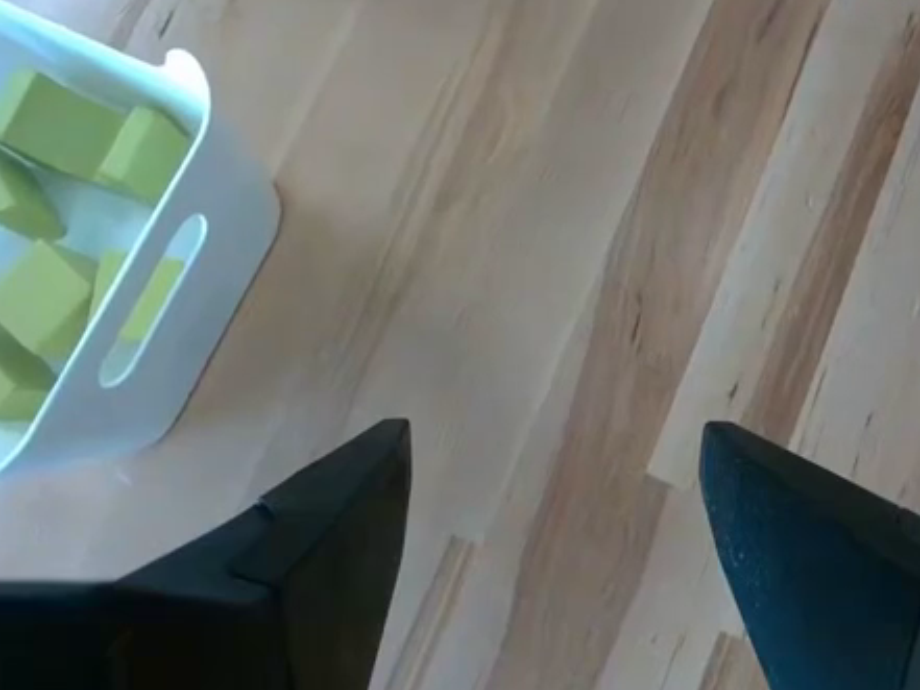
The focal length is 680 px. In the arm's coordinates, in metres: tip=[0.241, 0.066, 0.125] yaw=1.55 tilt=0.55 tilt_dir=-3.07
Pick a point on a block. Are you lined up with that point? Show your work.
Block: at (3, 380)
Where the gripper would land: (556, 466)
Error right in the image ≈ -0.188 m
Error up in the image ≈ 0.028 m
Image right, in the arm's axes = (cos(yaw), sin(yaw)) = (cos(1.55), sin(1.55)) = (0.021, 1.000)
Image up, in the arm's axes = (-sin(yaw), cos(yaw)) = (-1.000, 0.021)
Move = error right × image right + error up × image up = -0.188 × (0.021, 1.000) + 0.028 × (-1.000, 0.021) = (-0.032, -0.187) m
New position = tip + move = (0.241, 0.066) + (-0.032, -0.187) = (0.209, -0.121) m
Length of the move = √((-0.032)² + (-0.187)²) = 0.190 m
Lined up (within 0.02 m)? 0.190 ≥ 0.02, so no
